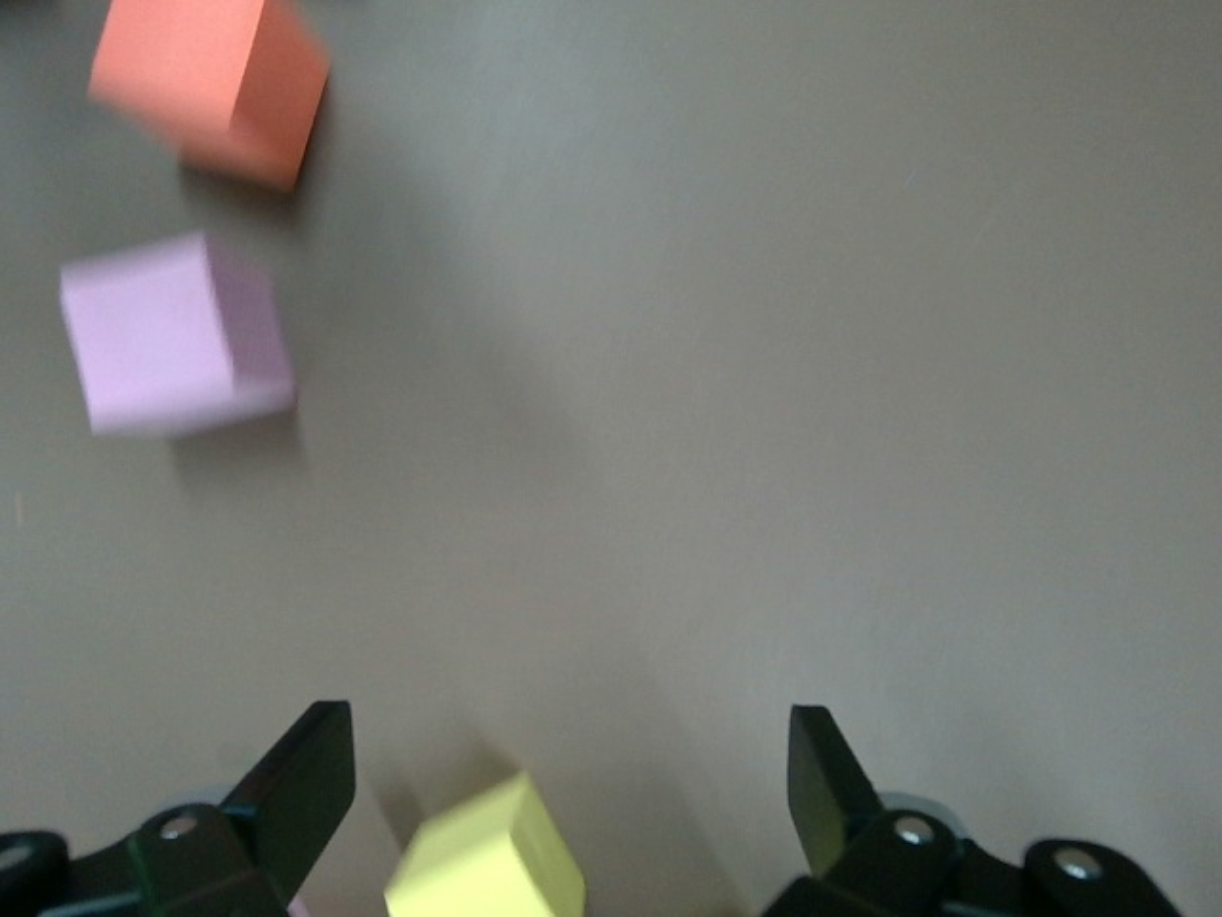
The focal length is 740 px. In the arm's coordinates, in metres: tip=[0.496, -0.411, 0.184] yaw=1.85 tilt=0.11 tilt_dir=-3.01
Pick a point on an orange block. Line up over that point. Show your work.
Orange block: pixel (222, 77)
Going straight down, the gripper lands at: (590, 603)
Error right in the image ≈ -0.143 m
Error up in the image ≈ 0.225 m
Image right, in the arm's axes = (cos(yaw), sin(yaw)) = (cos(1.85), sin(1.85)) = (-0.276, 0.961)
Image up, in the arm's axes = (-sin(yaw), cos(yaw)) = (-0.961, -0.276)
Move = error right × image right + error up × image up = -0.143 × (-0.276, 0.961) + 0.225 × (-0.961, -0.276) = (-0.177, -0.200) m
Goal = tip + move = (0.496, -0.411) + (-0.177, -0.200) = (0.319, -0.611) m
Length of the move = √((-0.177)² + (-0.200)²) = 0.267 m
Lined up before moving (within 0.02 m)? 0.267 ≥ 0.02, so no
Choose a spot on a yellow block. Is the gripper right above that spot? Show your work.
Yellow block: pixel (493, 858)
Going straight down, the gripper lands at: (590, 603)
Error right in the image ≈ -0.040 m
Error up in the image ≈ -0.093 m
Image right, in the arm's axes = (cos(yaw), sin(yaw)) = (cos(1.85), sin(1.85)) = (-0.276, 0.961)
Image up, in the arm's axes = (-sin(yaw), cos(yaw)) = (-0.961, -0.276)
Move = error right × image right + error up × image up = -0.040 × (-0.276, 0.961) + (-0.093) × (-0.961, -0.276) = (0.100, -0.013) m
Goal = tip + move = (0.496, -0.411) + (0.100, -0.013) = (0.596, -0.424) m
Length of the move = √(0.100² + (-0.013)²) = 0.101 m
Lined up (within 0.02 m)? 0.101 ≥ 0.02, so no
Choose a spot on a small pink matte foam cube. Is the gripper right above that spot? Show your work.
Small pink matte foam cube: pixel (180, 352)
Going straight down, the gripper lands at: (590, 603)
Error right in the image ≈ -0.163 m
Error up in the image ≈ 0.114 m
Image right, in the arm's axes = (cos(yaw), sin(yaw)) = (cos(1.85), sin(1.85)) = (-0.276, 0.961)
Image up, in the arm's axes = (-sin(yaw), cos(yaw)) = (-0.961, -0.276)
Move = error right × image right + error up × image up = -0.163 × (-0.276, 0.961) + 0.114 × (-0.961, -0.276) = (-0.065, -0.188) m
Goal = tip + move = (0.496, -0.411) + (-0.065, -0.188) = (0.431, -0.599) m
Length of the move = √((-0.065)² + (-0.188)²) = 0.199 m
Lined up (within 0.02 m)? 0.199 ≥ 0.02, so no
